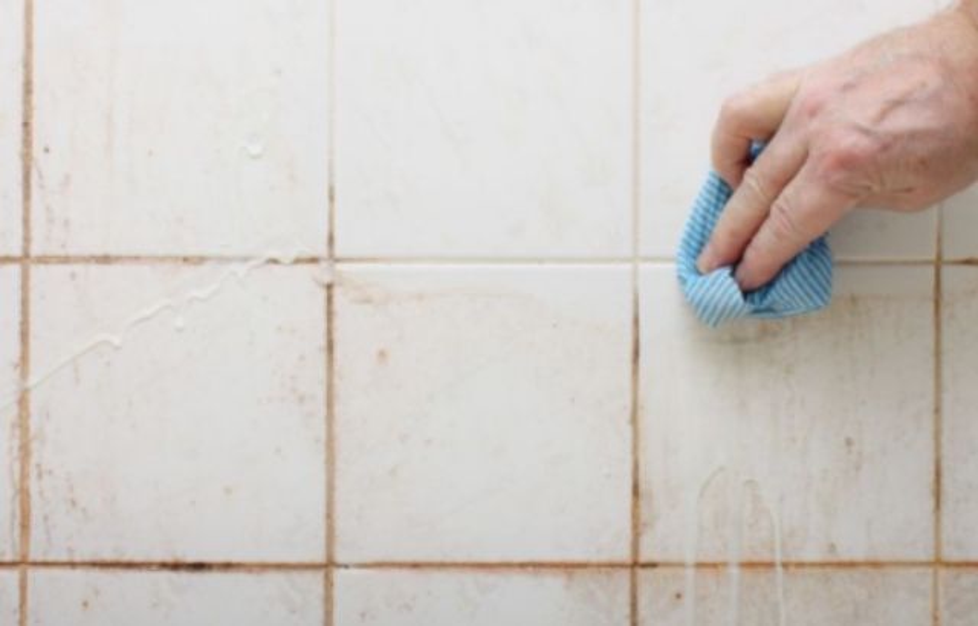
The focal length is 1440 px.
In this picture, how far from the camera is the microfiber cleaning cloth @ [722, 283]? 27.7 inches
